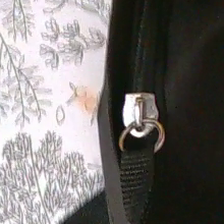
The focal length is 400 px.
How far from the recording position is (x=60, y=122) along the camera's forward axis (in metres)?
0.216

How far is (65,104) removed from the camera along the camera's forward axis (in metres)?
0.220

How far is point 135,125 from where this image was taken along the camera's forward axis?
0.357 ft

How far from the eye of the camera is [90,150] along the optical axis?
21.2cm

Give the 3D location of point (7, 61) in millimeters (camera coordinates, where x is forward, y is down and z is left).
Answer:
(228, -29, 59)

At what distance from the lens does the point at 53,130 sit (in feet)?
0.706

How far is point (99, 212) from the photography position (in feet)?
0.653

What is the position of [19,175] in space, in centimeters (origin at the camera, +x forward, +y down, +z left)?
(20.9, 3.3, 4.7)

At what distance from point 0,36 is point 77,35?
45 millimetres

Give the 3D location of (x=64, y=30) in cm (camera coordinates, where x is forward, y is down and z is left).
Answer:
(23.3, -4.8, 2.8)

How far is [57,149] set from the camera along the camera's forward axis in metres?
0.212

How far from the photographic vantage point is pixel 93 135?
214 mm

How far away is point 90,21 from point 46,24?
0.084 ft

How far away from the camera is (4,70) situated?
22.6cm
